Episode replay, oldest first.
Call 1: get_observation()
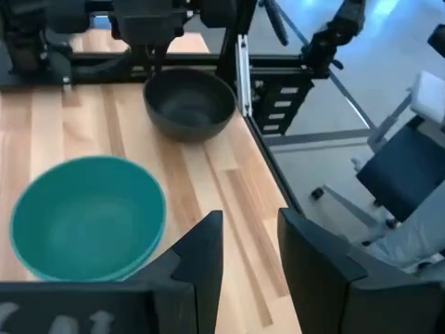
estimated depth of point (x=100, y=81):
56.3cm
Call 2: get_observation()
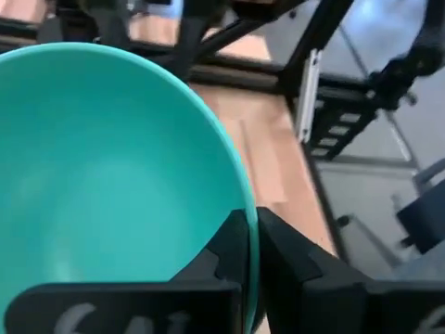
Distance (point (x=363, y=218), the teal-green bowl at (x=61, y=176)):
168.9cm
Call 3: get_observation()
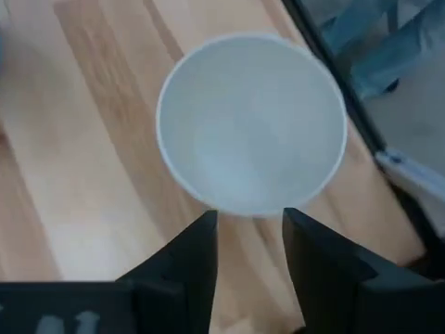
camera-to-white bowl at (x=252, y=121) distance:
31.0cm
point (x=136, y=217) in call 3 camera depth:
28.2cm
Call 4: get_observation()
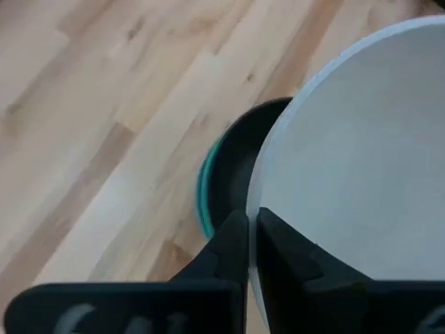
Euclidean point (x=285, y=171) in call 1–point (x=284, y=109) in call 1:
94.5cm
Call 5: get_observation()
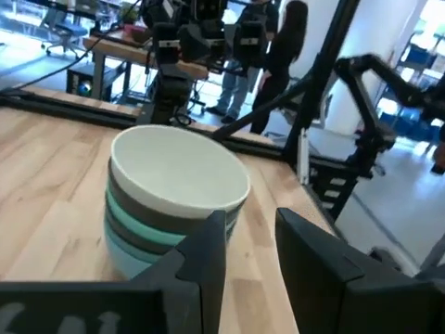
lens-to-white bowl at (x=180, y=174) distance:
37.3cm
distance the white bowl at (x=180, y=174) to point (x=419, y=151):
571.8cm
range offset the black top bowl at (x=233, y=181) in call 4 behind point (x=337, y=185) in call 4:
8.8cm
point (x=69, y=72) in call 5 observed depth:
251.1cm
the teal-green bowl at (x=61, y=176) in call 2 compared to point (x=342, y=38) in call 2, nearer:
the teal-green bowl at (x=61, y=176) in call 2
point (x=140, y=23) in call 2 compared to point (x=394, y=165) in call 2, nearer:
point (x=140, y=23) in call 2
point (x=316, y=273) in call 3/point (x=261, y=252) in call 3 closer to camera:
point (x=316, y=273) in call 3
